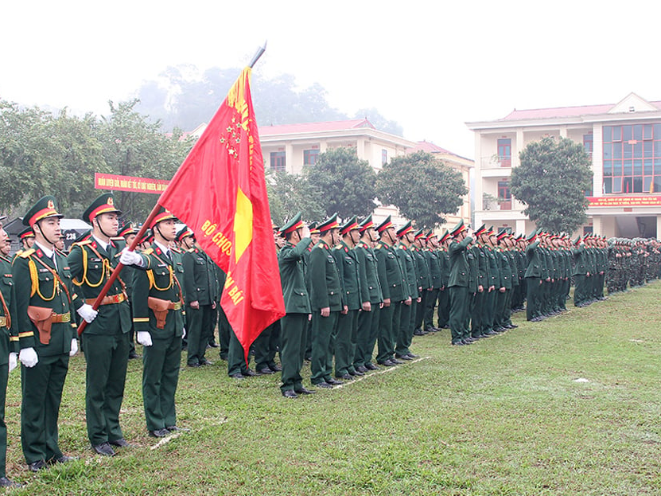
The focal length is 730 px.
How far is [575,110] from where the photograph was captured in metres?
53.4

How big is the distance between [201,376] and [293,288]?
1.85m

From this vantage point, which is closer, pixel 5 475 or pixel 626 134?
pixel 5 475

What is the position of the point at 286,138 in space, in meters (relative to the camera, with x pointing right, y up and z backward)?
(-3.19, 8.00, -52.85)

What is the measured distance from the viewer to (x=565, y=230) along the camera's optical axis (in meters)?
36.3

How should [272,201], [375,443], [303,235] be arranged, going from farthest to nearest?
[272,201] > [303,235] > [375,443]

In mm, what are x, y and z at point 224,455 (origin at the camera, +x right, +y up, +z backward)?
(-787, -1543, -5380)

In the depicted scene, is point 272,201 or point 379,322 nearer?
point 379,322

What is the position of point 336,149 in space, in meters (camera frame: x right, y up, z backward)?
(0.36, 5.70, -41.95)

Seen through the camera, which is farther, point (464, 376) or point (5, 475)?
point (464, 376)

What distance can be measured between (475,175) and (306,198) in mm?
18042

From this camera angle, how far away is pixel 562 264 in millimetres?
16526

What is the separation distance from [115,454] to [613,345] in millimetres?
8298

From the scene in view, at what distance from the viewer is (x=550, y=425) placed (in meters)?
6.26

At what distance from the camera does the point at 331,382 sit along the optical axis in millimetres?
8197

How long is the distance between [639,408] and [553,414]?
924 millimetres

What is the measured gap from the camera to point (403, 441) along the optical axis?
5.74 m

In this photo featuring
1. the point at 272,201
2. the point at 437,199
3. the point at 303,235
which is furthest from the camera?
the point at 437,199

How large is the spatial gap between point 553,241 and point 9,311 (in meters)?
13.9

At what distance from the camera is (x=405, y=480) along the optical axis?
481cm

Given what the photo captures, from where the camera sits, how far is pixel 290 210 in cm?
3762

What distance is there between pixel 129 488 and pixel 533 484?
104 inches

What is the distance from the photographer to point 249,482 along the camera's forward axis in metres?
4.82
